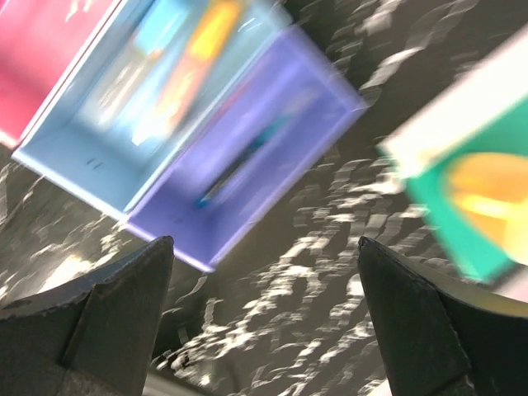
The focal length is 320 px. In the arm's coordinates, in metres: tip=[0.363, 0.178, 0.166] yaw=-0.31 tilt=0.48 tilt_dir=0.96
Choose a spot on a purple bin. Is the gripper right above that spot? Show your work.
Purple bin: at (292, 84)
Where the gripper would land: (238, 153)
Offset right in the image ≈ 0.048 m
Offset up in the image ≈ 0.059 m
Image right, in the arm's axes = (cos(yaw), sin(yaw)) = (cos(-0.31), sin(-0.31)) = (0.952, -0.305)
Image up, in the arm's axes = (-sin(yaw), cos(yaw)) = (0.305, 0.952)
Move = offset right × image right + offset up × image up = 0.048 × (0.952, -0.305) + 0.059 × (0.305, 0.952) = (0.064, 0.042) m
Goal = tip + move = (0.363, 0.178) + (0.064, 0.042) = (0.427, 0.220) m
Distance to move = √(0.064² + 0.042²) = 0.077 m
Lined up (within 0.02 m)? 0.077 ≥ 0.02, so no
